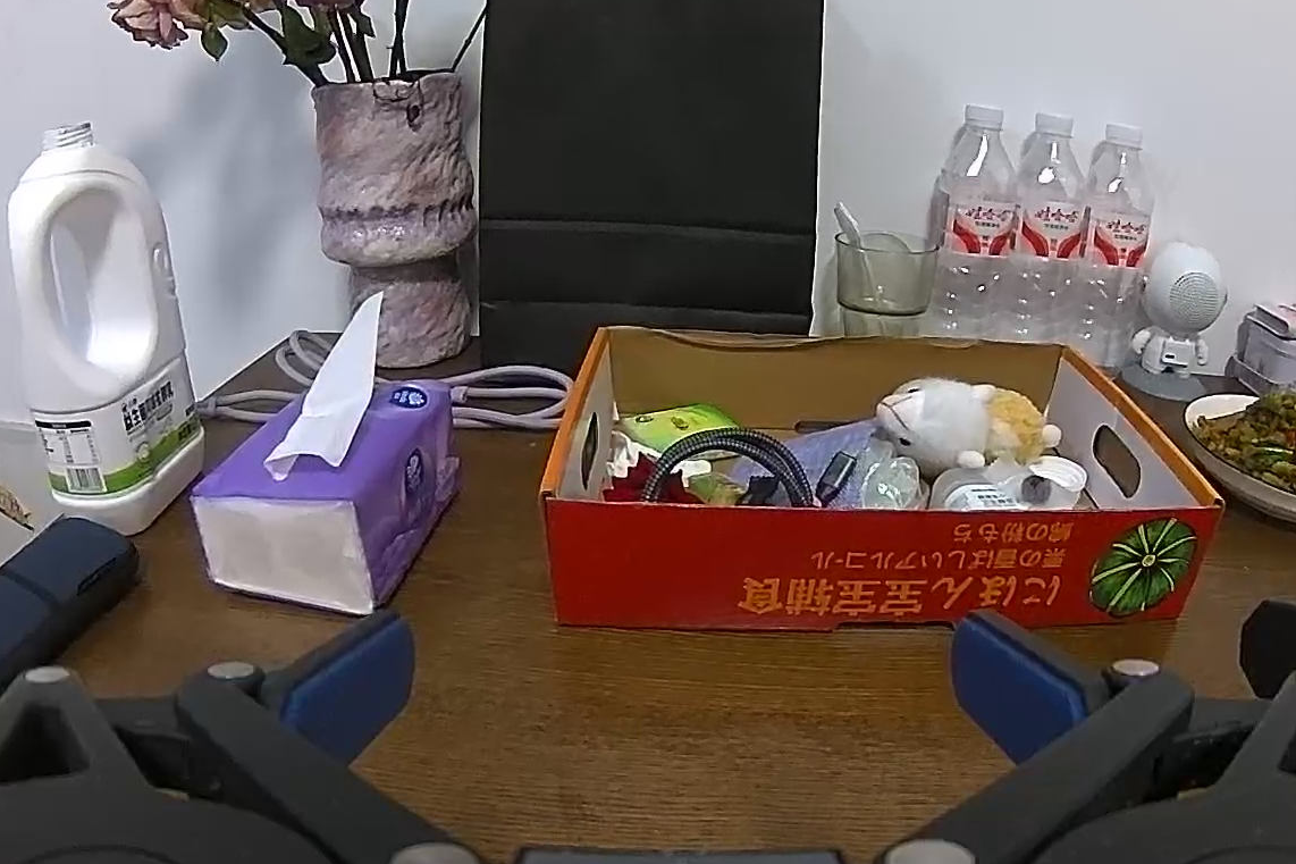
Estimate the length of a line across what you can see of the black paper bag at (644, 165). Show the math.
True span ≈ 24.7 cm
Edge pixels: (480, 165), (816, 166)
Span in pixels = √((816 - 480)² + (166 - 165)²) = 336 px
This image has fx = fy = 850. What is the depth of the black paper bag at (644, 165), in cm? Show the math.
Depth = focal length · true span / span in pixels = 850 · 24.7 / 336 = 62.5 cm
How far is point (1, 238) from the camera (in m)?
0.790
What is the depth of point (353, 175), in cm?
60.9
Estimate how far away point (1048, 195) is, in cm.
64.4
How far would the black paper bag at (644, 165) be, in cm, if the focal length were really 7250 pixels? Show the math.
Depth = focal length · true span / span in pixels = 7250 · 24.7 / 336 = 533.0 cm
